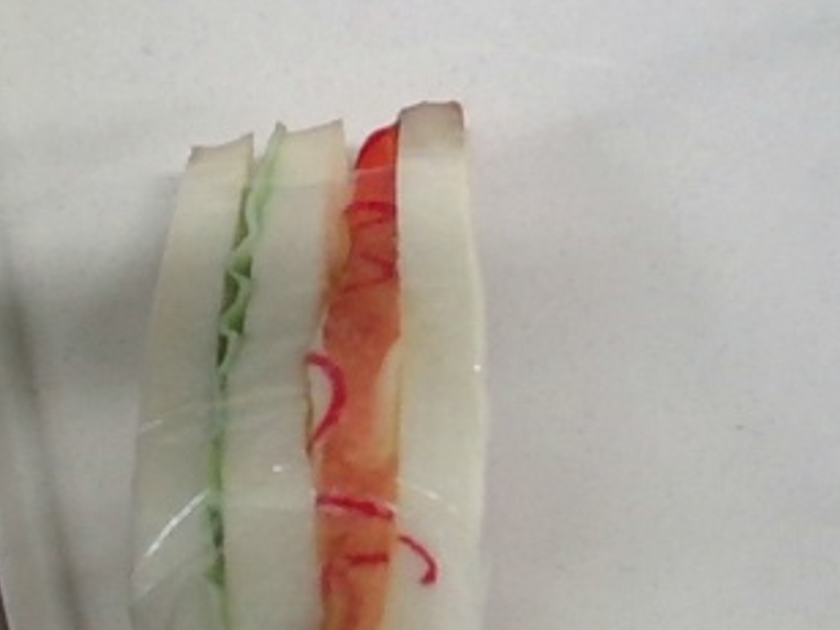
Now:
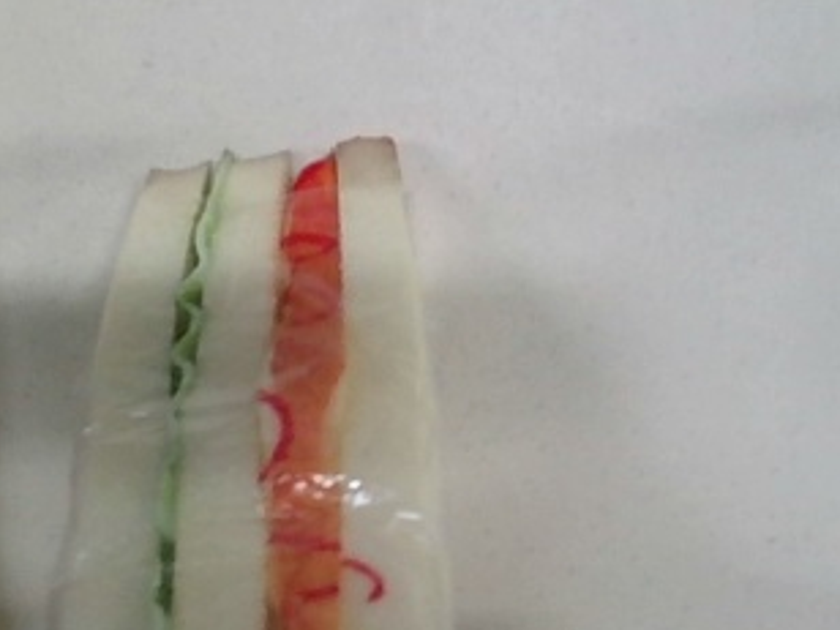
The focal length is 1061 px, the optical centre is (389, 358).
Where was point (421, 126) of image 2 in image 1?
[398, 86]
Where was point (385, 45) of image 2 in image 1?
[359, 15]
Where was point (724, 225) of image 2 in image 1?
[675, 150]
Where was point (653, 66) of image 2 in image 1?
[600, 14]
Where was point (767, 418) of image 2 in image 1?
[727, 320]
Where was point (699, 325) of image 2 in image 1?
[660, 243]
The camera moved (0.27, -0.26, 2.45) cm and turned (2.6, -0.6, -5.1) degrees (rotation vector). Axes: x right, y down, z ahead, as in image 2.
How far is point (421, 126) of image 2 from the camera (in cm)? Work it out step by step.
In image 1: (398, 86)
Lens distortion: small
With the camera's turn undone = (398, 86) rotated by (-2.6, 0.6, 5.1) degrees = (431, 139)
Shift in y = 139 − 126 = 13 px
Pixels from centre = 139 − 358 = -219 px
Depth = (focal length × move down − pixels from centre × move ahead) / shift = (1061 × (-0.26) − (-219) × 2.45) / 13 = (-275.86 − (-536.55)) / 13 = 260.69 / 13 = 20.1 cm
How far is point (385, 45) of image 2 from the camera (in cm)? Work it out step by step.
In image 1: (359, 15)
Lens distortion: small
With the camera's turn undone = (359, 15) rotated by (-2.6, 0.6, 5.1) degrees = (399, 67)
Shift in y = 67 − 45 = 22 px
Pixels from centre = 67 − 358 = -291 px
Depth = (focal length × move down − pixels from centre × move ahead) / shift = (1061 × (-0.26) − (-291) × 2.45) / 22 = (-275.86 − (-712.95)) / 22 = 437.09 / 22 = 19.9 cm
